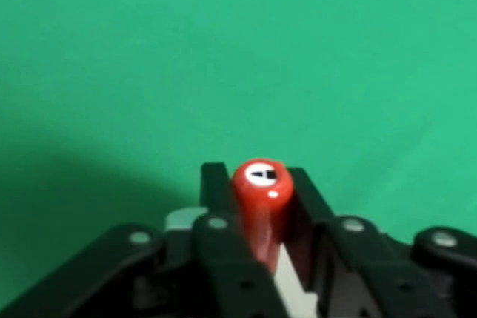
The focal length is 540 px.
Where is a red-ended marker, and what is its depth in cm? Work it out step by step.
Location: (263, 184)
Opposite edges: (257, 159), (278, 253)
Apparent size = √((278 − 257)² + (253 − 159)²) = 96 px
True size ≈ 2.8 cm
Distance from the camera = focal length × true size / apparent size = 540 × 2.8 / 96 = 15.8 cm
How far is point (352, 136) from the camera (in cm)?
31.2
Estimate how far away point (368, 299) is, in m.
0.098
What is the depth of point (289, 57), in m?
0.314
